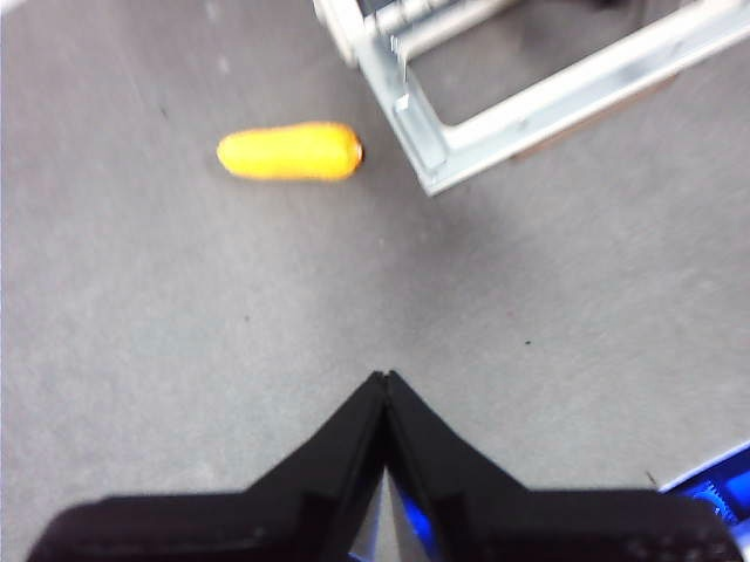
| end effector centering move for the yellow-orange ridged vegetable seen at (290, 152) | Left: 8.1 centimetres and up: 1.5 centimetres. |
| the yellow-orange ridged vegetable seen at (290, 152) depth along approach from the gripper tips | 35.9 centimetres. |
